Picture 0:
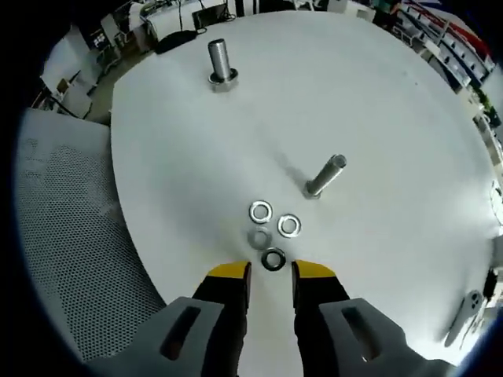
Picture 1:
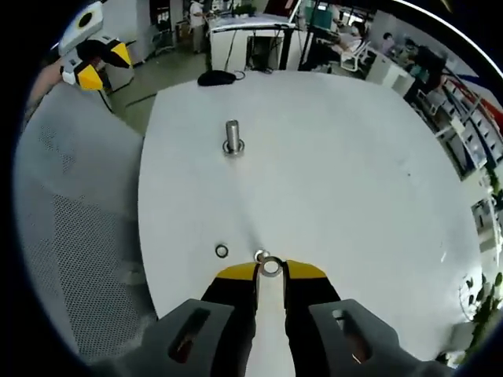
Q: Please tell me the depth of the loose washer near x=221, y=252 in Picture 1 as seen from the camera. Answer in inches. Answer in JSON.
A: {"estimate_in": 8.2}
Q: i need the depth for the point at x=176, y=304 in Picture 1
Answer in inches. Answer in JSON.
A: {"estimate_in": 6.5}
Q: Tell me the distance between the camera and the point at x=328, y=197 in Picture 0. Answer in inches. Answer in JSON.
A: {"estimate_in": 5.4}
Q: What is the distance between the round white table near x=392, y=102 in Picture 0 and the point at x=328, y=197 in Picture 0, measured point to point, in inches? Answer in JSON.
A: {"estimate_in": 8.3}
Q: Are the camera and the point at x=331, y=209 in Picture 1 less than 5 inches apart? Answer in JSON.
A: {"estimate": false}
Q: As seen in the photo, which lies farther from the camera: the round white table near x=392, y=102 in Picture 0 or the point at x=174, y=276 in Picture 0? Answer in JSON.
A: {"estimate": "round white table near x=392, y=102 in Picture 0"}
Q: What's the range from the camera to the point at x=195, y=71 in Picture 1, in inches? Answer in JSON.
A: {"estimate_in": 79.2}
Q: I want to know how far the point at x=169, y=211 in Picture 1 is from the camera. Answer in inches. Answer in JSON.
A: {"estimate_in": 8.8}
